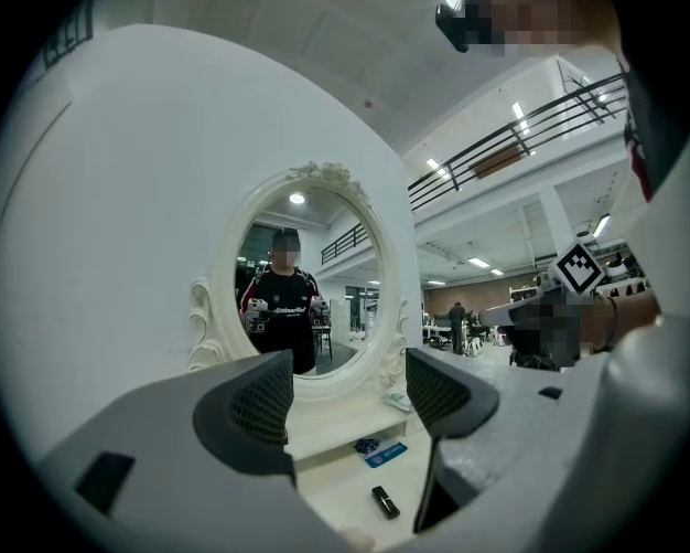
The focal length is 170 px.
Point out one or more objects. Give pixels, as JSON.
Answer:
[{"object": "tube", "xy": [383, 502]}]

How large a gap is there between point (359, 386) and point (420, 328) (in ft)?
1.22

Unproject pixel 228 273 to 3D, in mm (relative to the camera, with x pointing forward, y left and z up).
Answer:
(325, 256, 6)

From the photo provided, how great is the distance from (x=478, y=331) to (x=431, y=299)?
2.22 m

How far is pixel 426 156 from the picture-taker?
13.287 feet

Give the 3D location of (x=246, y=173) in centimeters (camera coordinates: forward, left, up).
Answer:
(36.5, 26.6, 27.2)

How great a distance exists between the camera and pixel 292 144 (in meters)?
0.45

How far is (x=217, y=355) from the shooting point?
0.924ft

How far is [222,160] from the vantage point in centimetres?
33.4

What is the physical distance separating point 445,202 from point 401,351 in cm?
276.9

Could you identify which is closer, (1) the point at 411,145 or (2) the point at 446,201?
(2) the point at 446,201

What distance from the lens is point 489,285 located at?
15.925ft

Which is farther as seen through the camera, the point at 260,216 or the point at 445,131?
the point at 445,131

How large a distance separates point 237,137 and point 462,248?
15.469 ft

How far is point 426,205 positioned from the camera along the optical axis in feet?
9.97

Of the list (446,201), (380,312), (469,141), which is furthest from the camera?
(469,141)

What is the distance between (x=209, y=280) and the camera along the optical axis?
11.71 inches

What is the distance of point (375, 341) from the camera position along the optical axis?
1.646ft
